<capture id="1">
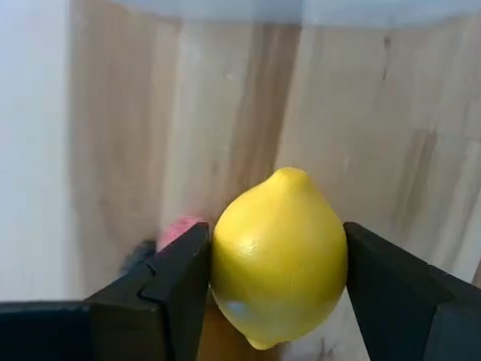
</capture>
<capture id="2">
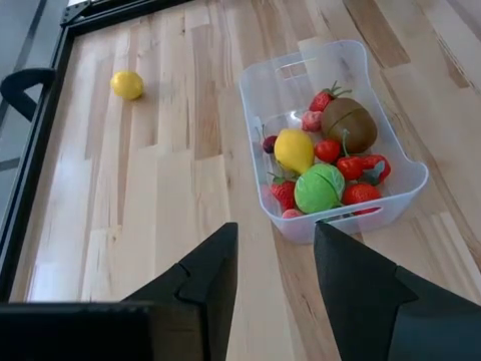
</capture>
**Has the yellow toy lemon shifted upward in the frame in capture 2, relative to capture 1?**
yes

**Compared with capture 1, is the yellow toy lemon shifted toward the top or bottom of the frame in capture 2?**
top

